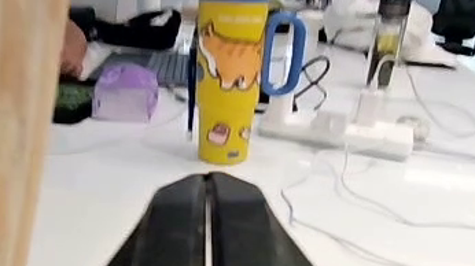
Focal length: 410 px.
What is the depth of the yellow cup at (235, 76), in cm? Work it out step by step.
Real size: about 7.6 cm
Edge pixels: (196, 73), (259, 78)
Apparent size = sqrt((259 - 196)^2 + (78 - 73)^2) = 63 px
Depth = focal length * real size / apparent size = 410 * 7.6 / 63 = 49.5 cm
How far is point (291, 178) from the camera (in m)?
0.509
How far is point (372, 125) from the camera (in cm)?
61.0
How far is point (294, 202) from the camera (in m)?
0.457
